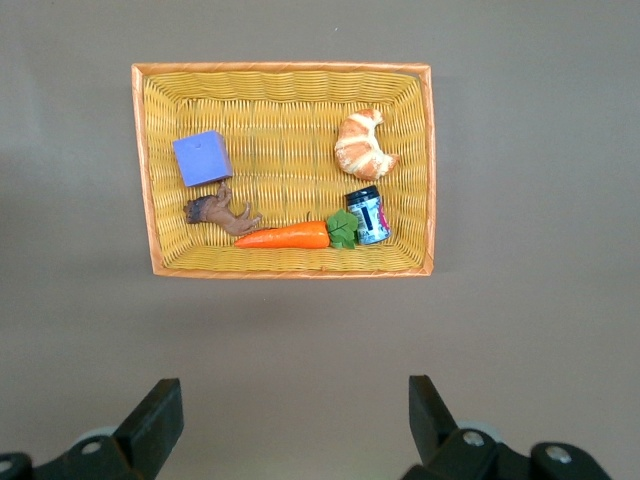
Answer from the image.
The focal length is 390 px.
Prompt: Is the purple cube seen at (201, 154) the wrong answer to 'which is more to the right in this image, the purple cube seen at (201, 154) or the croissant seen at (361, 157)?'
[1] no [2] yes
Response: [2]

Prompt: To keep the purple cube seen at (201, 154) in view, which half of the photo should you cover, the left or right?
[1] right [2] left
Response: [1]

